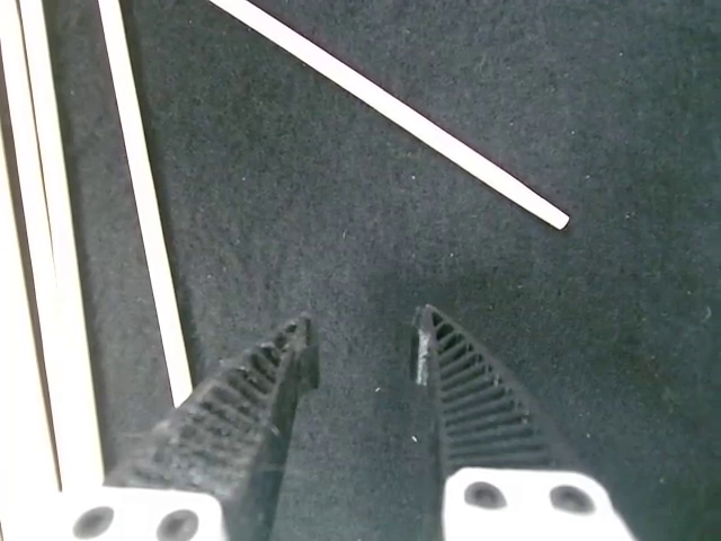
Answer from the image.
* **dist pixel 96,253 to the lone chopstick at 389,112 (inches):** 4.0
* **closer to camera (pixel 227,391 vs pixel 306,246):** pixel 227,391
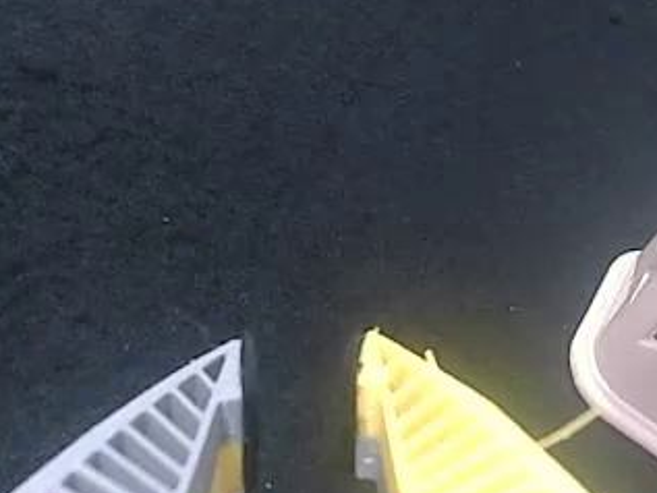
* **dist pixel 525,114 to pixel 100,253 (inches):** 6.5
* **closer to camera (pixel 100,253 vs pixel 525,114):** pixel 100,253
